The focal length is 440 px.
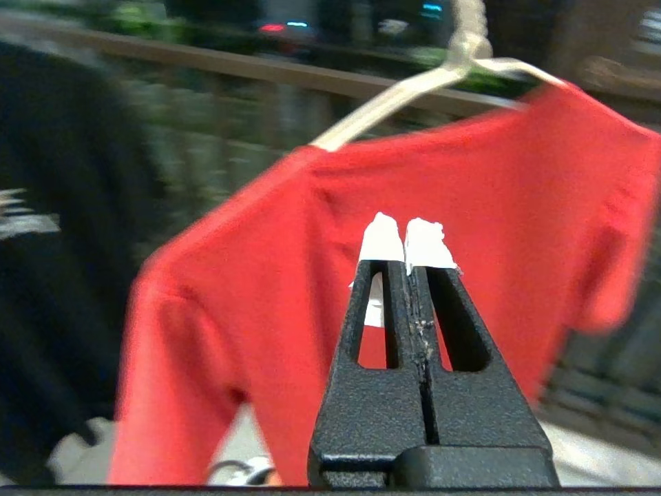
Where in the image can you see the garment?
(506, 180)

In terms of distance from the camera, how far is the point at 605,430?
1.020 meters

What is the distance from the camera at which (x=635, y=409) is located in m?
1.008

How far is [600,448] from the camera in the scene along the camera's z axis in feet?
3.330

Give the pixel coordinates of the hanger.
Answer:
[396, 103]

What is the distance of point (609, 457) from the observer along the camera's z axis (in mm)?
1001

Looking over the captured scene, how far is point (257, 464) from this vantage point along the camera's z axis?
104.9 centimetres

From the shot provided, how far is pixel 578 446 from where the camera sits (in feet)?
3.362

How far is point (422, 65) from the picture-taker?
79.0 centimetres
